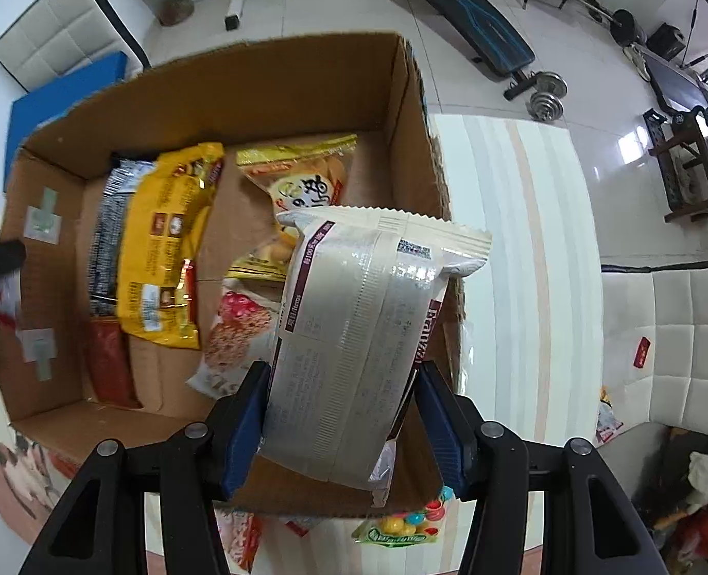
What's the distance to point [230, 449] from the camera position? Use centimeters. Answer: ~6.9 cm
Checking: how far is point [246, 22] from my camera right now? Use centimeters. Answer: ~106.2 cm
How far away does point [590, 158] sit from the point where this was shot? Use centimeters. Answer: ~101.1 cm
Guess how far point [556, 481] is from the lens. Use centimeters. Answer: ~6.0 cm
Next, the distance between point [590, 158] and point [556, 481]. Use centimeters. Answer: ~148.5 cm
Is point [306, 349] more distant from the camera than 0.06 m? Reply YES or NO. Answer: YES
